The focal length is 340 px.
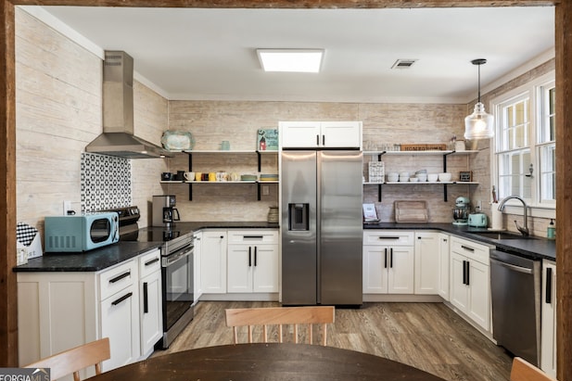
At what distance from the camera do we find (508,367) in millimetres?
2617

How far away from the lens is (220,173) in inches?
175

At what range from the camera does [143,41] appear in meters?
2.91

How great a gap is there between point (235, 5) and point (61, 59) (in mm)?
1619

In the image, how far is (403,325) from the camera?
3.43 m

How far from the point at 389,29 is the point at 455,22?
0.48 meters

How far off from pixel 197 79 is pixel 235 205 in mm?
1678

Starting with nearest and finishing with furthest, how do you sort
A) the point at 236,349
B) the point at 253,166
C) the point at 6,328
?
the point at 236,349 → the point at 6,328 → the point at 253,166

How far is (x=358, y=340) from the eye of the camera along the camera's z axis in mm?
3085

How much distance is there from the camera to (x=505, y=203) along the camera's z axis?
368cm

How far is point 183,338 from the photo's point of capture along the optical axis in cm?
314

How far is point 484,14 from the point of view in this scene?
243 centimetres

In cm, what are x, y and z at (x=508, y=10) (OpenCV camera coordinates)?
(155, -126, 236)

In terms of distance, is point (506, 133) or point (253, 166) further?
point (253, 166)

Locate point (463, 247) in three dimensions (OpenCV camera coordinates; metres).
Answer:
(1.80, 0.57, 3.42)

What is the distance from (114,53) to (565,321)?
3.89 m

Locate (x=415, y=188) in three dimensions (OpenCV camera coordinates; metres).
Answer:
(1.78, -0.03, 4.64)

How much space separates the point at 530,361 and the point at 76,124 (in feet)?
12.8

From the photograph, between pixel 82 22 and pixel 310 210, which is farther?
pixel 310 210

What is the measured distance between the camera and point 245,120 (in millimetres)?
4643

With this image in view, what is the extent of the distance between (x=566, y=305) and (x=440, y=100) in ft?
11.2

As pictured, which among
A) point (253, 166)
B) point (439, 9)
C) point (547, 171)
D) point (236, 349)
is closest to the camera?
point (236, 349)

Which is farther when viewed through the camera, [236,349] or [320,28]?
[320,28]
